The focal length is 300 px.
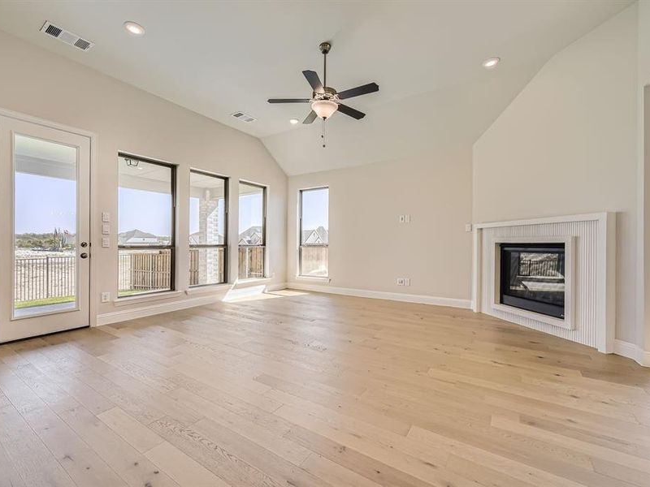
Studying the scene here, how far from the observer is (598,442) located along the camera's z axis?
65.0 inches

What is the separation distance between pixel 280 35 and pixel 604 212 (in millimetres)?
3765

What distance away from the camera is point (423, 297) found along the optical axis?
17.5ft

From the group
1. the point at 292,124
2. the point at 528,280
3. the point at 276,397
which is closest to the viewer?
the point at 276,397

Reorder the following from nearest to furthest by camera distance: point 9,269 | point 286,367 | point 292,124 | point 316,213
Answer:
point 286,367, point 9,269, point 292,124, point 316,213

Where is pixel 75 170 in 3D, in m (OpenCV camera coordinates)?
(-3.11, -0.91, 3.61)

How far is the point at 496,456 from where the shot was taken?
5.01 feet

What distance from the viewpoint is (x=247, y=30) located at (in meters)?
3.03

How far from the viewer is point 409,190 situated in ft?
18.0

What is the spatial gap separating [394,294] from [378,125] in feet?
10.1

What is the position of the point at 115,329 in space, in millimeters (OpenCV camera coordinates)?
(-2653, 1086, 3694)

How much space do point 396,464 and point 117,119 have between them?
4942 mm

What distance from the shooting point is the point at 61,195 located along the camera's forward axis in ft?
11.5

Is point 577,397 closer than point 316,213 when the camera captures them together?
Yes

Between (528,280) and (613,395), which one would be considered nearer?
(613,395)

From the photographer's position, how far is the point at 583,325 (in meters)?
3.22

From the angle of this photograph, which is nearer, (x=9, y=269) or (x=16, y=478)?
(x=16, y=478)

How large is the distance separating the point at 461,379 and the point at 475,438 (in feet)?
2.52

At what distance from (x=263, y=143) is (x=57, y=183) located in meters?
3.67

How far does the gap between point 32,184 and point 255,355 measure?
3203 mm

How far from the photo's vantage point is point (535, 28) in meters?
3.06

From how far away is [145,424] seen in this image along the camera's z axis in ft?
5.75

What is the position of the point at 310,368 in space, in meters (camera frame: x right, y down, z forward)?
(-0.13, 1.08, 2.57)
